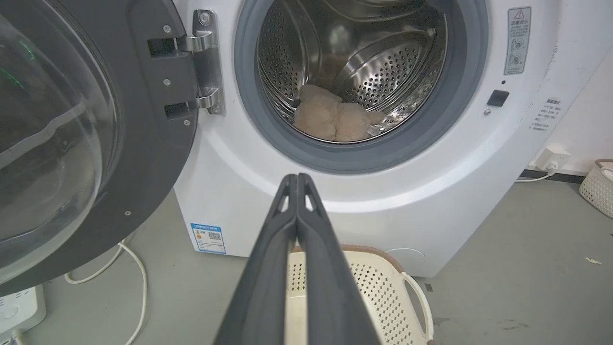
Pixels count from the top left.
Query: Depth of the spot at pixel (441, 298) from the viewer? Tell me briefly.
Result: Around 570 mm.
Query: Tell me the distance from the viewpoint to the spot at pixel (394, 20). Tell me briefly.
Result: About 593 mm.
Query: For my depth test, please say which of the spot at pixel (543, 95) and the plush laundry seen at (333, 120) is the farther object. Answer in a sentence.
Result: I think the plush laundry seen at (333, 120).
